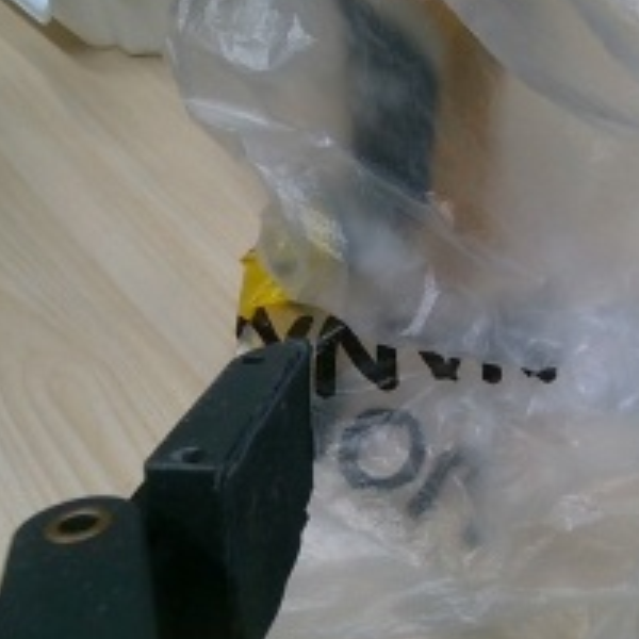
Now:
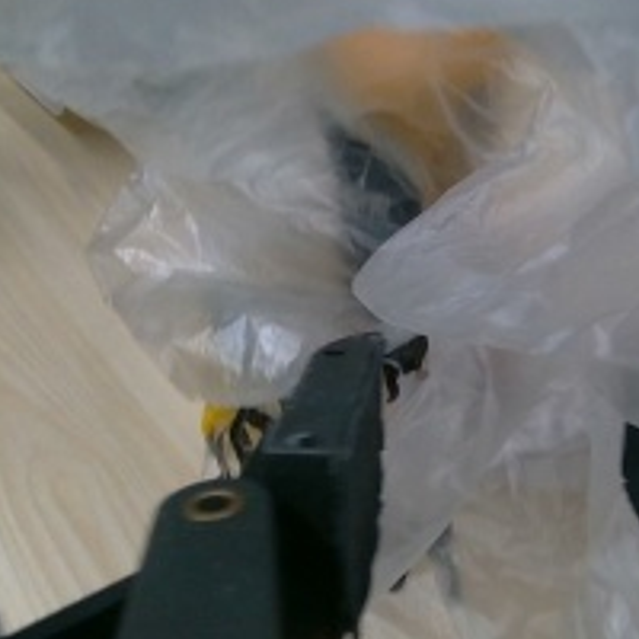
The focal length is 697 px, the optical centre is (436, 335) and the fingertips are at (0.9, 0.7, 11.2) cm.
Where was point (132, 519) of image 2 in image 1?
[133, 418]
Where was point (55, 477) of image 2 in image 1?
[51, 377]
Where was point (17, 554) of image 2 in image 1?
[14, 450]
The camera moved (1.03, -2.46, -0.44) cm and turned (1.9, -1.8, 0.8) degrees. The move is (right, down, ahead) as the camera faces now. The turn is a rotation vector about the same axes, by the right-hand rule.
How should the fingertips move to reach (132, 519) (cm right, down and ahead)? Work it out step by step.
Match in image 1: (133, 418)
Lens distortion: small
Without the rotation = (133, 418) rotated by (-1.9, 1.8, -0.8) degrees = (159, 444)
Parallax in y = 444 - 519 = -75 px
Pixels from centre = 444 - 335 = 109 px
Depth = (focal length * move down - pixels from centre * move ahead) / parallax = (697 * (-2.46) - 109 * (-0.44)) / (-75) = (-1714.62 - (-47.96)) / (-75) = -1666.66 / (-75) = 22.2 cm
Right of the camera = (x - centre x) * depth / focal length = (132 - 436) * 22.2 / 697 = -9.7 cm
Down from the camera = (y - centre y) * depth / focal length = (519 - 335) * 22.2 / 697 = 5.9 cm
From the fingertips = (right, down, depth) - fingertips = (-9.7, 5.9, 22.2) - (0.9, 0.7, 11.2) = (-10.6, 5.2, 11.0) cm
Would closing now pinch that exact spot? no
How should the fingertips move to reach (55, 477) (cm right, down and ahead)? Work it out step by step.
Match in image 1: (51, 377)
Lens distortion: small
Without the rotation = (51, 377) rotated by (-1.9, 1.8, -0.8) degrees = (79, 405)
Parallax in y = 405 - 477 = -72 px
Pixels from centre = 405 - 335 = 70 px
Depth = (focal length * move down - pixels from centre * move ahead) / parallax = (697 * (-2.46) - 70 * (-0.44)) / (-72) = (-1714.62 - (-30.8)) / (-72) = -1683.82 / (-72) = 23.4 cm
Right of the camera = (x - centre x) * depth / focal length = (55 - 436) * 23.4 / 697 = -12.8 cm
Down from the camera = (y - centre y) * depth / focal length = (477 - 335) * 23.4 / 697 = 4.8 cm
From the fingertips = (right, down, depth) - fingertips = (-12.8, 4.8, 23.4) - (0.9, 0.7, 11.2) = (-13.7, 4.1, 12.2) cm
Would closing now pinch that exact spot? no
